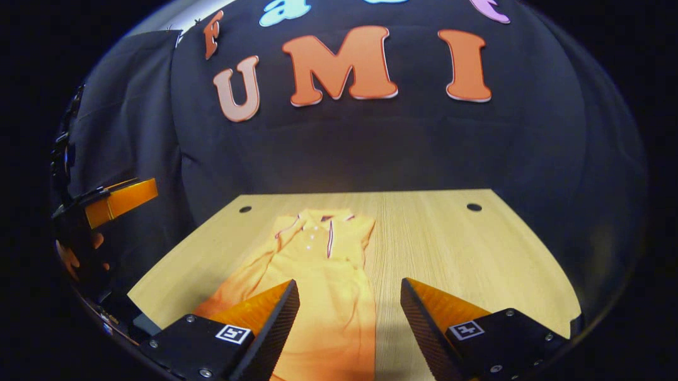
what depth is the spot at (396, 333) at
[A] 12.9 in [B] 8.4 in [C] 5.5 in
[B] 8.4 in
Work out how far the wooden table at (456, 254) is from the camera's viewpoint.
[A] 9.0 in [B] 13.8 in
[B] 13.8 in
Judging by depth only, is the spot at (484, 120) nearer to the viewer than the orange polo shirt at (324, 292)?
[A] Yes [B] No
[B] No
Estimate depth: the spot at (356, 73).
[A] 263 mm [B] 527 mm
[B] 527 mm
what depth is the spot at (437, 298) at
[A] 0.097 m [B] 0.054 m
[A] 0.097 m
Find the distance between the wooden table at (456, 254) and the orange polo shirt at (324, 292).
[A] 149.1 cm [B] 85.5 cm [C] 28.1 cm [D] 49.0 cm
[C] 28.1 cm
